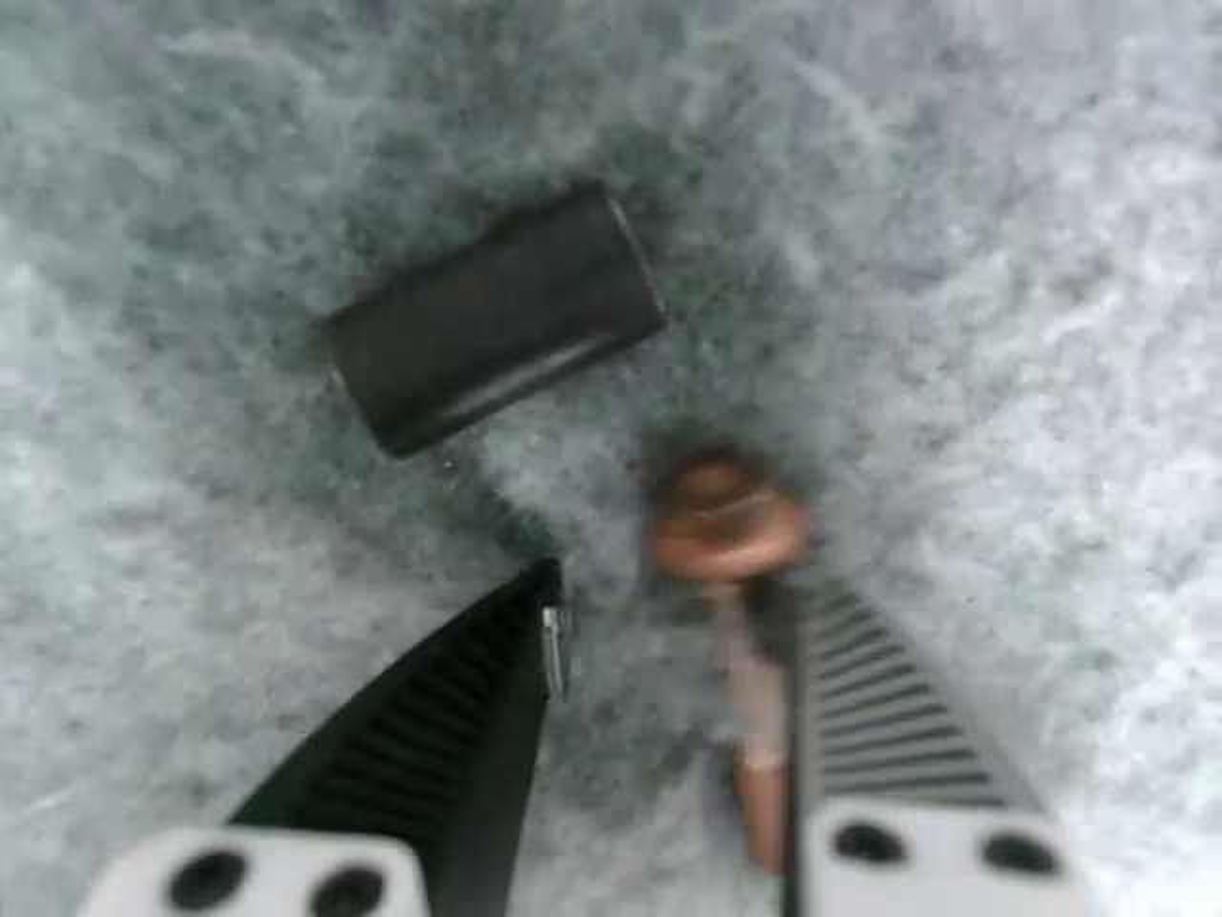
[request] the loose black sleeve how wide
[reply] 17 mm
[request] length the loose black sleeve please
1: 33 mm
2: 65 mm
[reply] 1: 33 mm
[request] How far away from the viewer does the copper bolt sit?
1: 294 mm
2: 178 mm
3: 108 mm
[reply] 3: 108 mm
